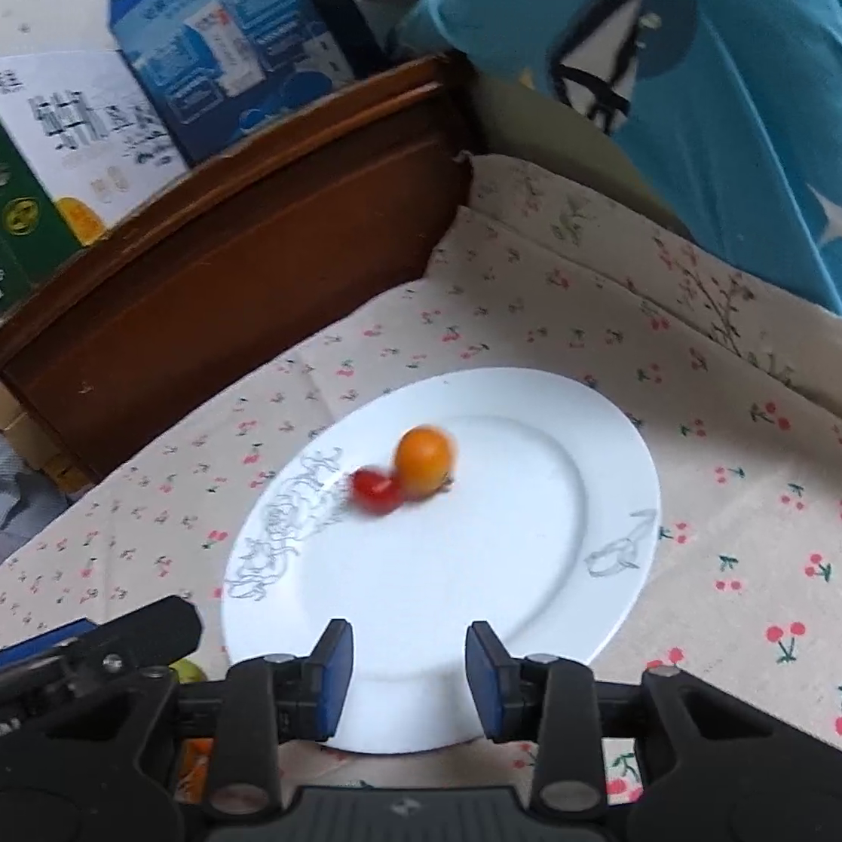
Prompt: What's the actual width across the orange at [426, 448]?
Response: 27 mm

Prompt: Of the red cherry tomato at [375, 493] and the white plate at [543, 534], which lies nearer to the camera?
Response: The white plate

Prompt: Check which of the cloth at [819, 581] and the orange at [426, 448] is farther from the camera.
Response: The orange

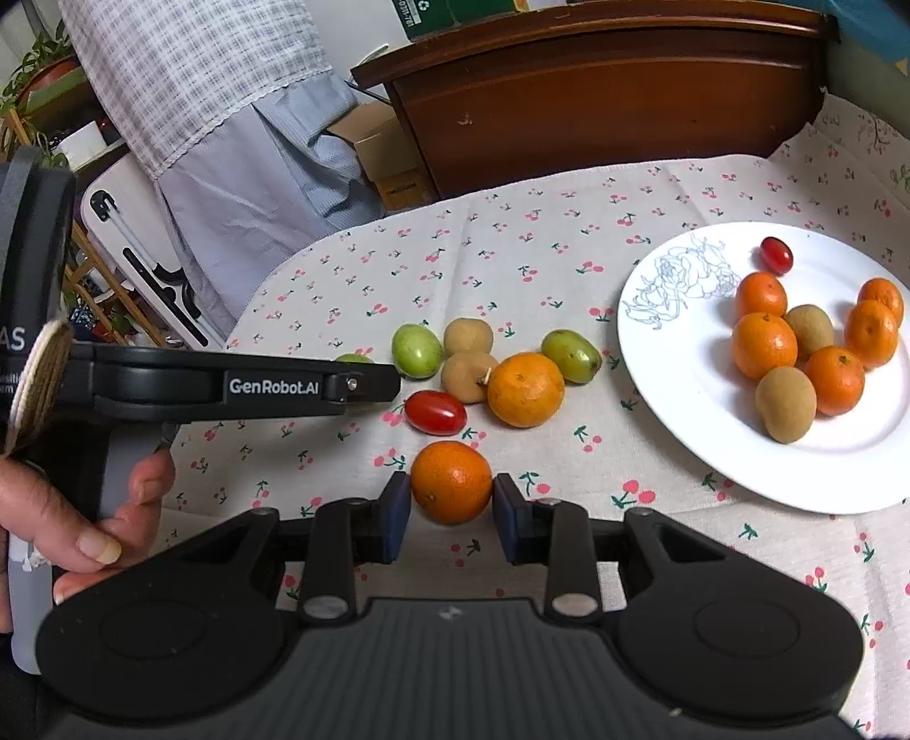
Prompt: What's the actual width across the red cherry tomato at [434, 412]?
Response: 21 mm

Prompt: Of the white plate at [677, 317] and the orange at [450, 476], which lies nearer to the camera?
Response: The orange

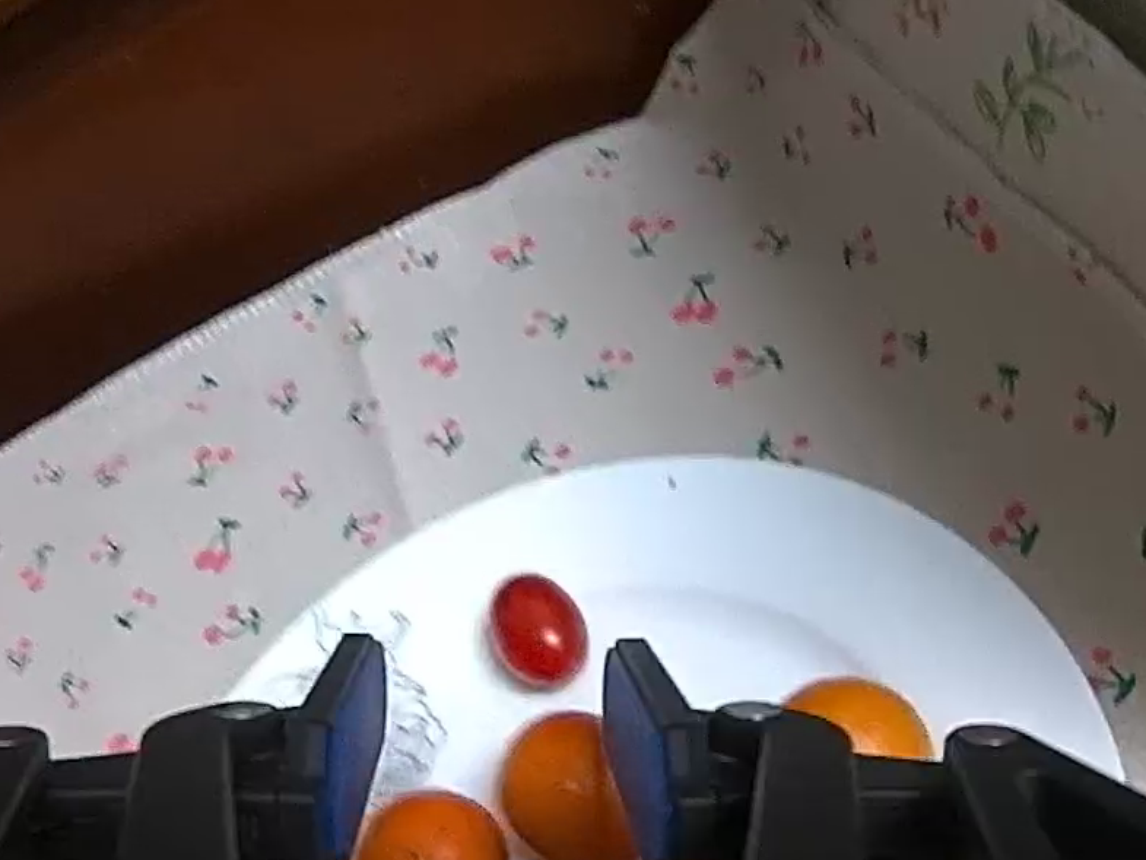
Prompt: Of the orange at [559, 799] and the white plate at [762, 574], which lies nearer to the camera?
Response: The orange

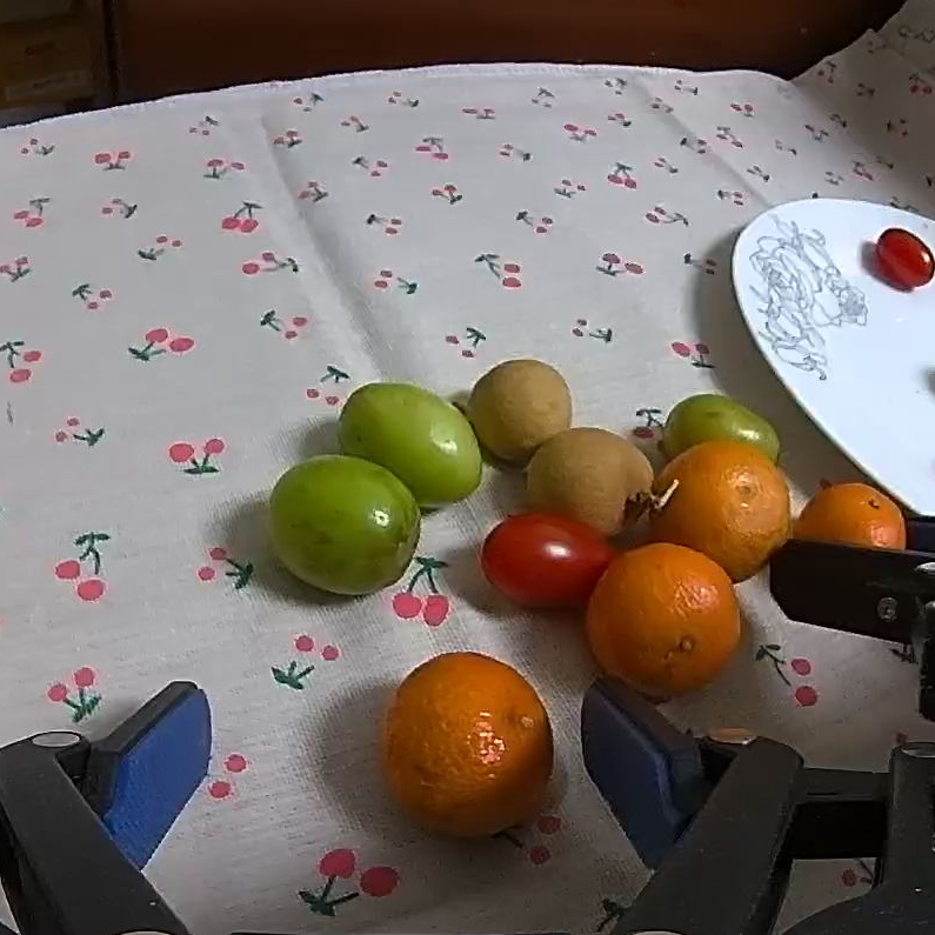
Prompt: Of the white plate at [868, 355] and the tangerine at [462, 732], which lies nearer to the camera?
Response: The tangerine

